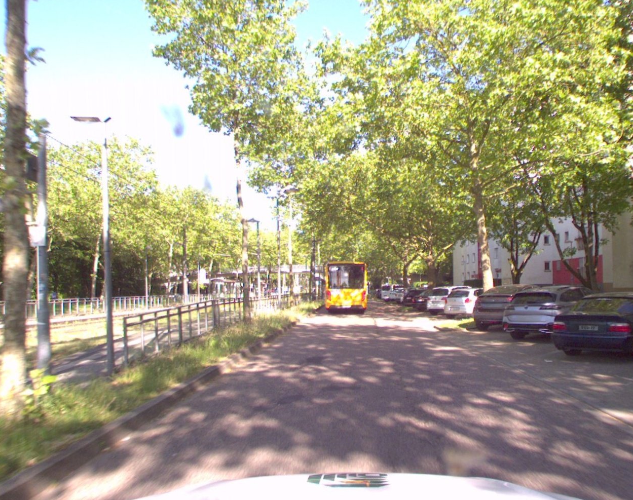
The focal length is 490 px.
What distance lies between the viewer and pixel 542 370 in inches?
329

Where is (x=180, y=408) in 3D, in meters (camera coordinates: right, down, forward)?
(-1.74, 2.04, 6.34)

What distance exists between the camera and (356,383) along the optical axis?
781 cm

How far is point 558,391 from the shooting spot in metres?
6.81

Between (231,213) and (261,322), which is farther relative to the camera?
(231,213)

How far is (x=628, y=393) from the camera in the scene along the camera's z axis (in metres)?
6.38

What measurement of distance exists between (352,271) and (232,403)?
2325 cm

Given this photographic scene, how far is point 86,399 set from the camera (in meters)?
5.80

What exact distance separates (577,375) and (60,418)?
747 centimetres

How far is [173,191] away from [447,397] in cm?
3732

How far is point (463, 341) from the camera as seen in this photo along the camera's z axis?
1334cm

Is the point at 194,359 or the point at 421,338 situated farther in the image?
the point at 421,338

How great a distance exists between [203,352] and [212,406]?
3.41 metres

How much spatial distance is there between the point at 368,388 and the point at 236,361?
385 cm

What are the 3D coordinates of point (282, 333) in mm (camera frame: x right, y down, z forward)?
(-1105, 2846, 16674)

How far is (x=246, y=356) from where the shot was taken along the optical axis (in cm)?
1095

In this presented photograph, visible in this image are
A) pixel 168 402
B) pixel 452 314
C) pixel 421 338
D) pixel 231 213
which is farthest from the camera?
pixel 231 213

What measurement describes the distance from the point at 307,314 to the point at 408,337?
41.7 feet

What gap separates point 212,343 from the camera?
11.6 meters

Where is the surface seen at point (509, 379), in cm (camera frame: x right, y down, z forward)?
(315, 208, 769)

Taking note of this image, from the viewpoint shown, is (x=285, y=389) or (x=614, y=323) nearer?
(x=285, y=389)

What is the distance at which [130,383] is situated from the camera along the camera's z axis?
762 cm

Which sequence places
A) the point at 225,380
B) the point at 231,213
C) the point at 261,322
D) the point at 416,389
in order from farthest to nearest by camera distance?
the point at 231,213 > the point at 261,322 > the point at 225,380 > the point at 416,389
